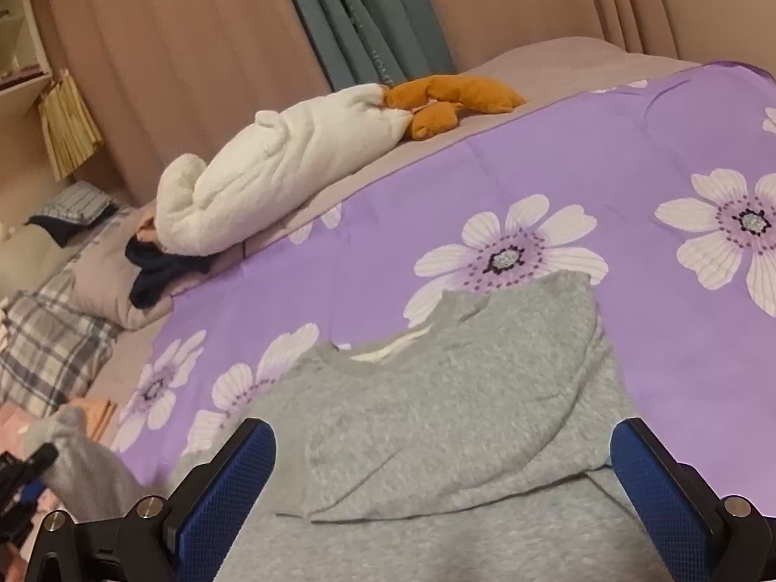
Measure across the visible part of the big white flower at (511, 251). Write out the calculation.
Physical size ~ 21.2 cm
Endpoints: (415, 273), (587, 234)
Size in pixels = sqrt((587 - 415)**2 + (273 - 234)**2) = 176 px
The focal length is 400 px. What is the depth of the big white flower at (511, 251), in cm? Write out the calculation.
Depth = focal length * physical size / size in pixels = 400 * 21.2 / 176 = 48.2 cm
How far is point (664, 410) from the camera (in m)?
0.24
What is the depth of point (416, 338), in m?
0.40
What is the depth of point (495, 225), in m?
0.52
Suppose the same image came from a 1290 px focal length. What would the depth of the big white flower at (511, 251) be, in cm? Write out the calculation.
Depth = focal length * physical size / size in pixels = 1290 * 21.2 / 176 = 155.4 cm
